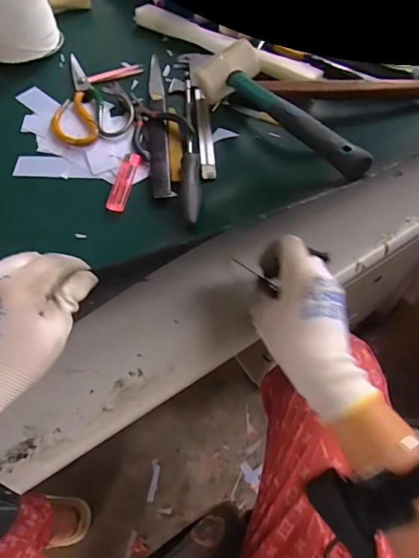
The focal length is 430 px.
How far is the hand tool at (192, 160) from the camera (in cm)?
51.4
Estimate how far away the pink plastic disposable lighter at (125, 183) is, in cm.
49.7
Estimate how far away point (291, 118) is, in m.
0.430
